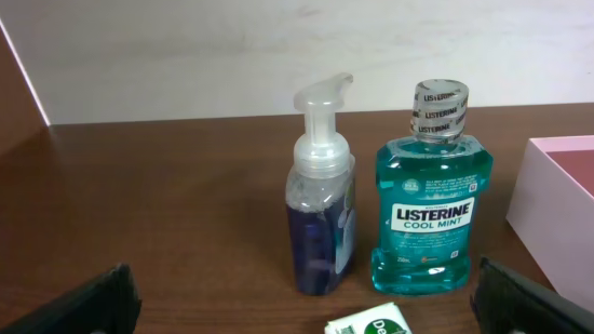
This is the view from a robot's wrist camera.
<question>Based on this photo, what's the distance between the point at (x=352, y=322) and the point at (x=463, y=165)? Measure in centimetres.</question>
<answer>13.0 cm.</answer>
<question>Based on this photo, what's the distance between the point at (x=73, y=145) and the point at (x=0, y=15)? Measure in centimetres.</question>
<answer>24.7 cm.</answer>
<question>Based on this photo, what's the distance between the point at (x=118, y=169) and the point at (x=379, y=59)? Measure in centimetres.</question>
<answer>44.3 cm.</answer>
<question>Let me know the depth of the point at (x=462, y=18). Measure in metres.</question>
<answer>0.528 m.</answer>
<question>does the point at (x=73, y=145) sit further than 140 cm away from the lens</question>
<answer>No.</answer>
